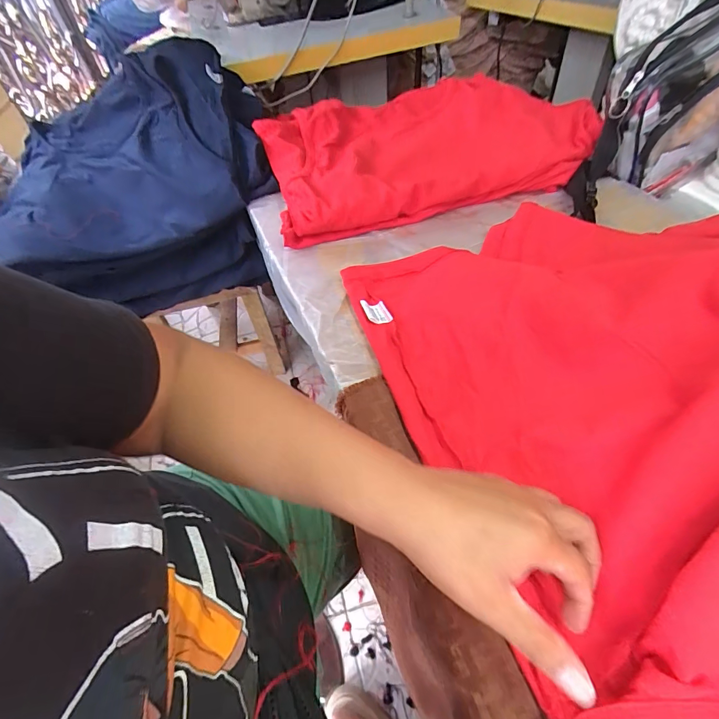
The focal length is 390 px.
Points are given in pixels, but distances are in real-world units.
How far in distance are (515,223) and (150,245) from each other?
0.581m

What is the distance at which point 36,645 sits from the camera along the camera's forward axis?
13.1cm

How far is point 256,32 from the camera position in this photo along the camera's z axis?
898mm

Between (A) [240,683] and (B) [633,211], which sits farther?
(B) [633,211]

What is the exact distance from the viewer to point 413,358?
1.237ft

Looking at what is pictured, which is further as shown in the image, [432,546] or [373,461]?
[373,461]

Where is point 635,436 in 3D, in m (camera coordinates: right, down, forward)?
(0.181, 0.051, 0.256)

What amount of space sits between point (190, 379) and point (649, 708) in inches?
11.92

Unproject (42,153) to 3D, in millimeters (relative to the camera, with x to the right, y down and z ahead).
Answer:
(-593, -385, 730)

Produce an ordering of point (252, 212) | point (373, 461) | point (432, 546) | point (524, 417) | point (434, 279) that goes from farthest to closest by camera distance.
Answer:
point (252, 212) → point (434, 279) → point (524, 417) → point (373, 461) → point (432, 546)

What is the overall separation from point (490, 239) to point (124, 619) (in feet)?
1.581

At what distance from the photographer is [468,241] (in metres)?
0.498

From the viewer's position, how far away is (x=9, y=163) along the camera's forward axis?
4.851 feet

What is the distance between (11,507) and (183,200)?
2.046 feet

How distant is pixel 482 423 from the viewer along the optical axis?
32.2 centimetres

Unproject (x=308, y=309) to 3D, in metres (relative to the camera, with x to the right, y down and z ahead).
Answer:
(-0.058, -0.057, 0.446)

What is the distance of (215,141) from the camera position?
63.5 cm

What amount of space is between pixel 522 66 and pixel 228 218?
112.9cm

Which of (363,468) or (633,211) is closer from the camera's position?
(363,468)

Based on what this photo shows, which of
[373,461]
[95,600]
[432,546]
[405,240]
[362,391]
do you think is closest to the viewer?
[95,600]

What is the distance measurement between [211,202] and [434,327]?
0.443 m

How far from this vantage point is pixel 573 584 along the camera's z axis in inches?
8.71

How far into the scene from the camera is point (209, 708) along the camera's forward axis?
7.88 inches
